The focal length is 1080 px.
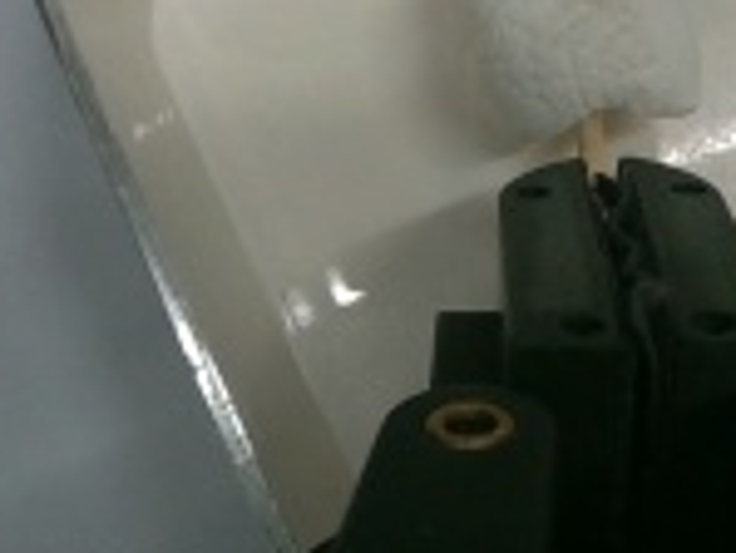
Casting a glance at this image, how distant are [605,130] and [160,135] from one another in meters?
0.047

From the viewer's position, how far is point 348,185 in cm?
12.0

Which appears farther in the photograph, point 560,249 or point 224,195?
point 224,195

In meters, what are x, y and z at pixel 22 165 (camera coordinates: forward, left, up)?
(0.125, 0.038, 0.013)

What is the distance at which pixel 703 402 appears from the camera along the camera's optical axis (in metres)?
0.070

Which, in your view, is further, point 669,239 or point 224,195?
point 224,195

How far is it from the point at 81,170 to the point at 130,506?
0.125ft

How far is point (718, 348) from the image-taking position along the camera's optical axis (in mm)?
69

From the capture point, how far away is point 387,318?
11.5 centimetres

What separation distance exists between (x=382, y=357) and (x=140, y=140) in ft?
0.107

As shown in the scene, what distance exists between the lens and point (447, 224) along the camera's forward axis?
4.66 inches

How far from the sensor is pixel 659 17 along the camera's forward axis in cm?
10.4

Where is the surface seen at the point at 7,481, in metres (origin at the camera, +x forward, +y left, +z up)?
(0.112, 0.035, -0.020)

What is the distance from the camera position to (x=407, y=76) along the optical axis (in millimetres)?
125

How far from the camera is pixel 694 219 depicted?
0.274 feet

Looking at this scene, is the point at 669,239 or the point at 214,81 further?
the point at 214,81

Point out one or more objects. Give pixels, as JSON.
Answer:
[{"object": "thin wooden skewer", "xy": [600, 145]}]

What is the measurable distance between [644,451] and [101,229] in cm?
7.1
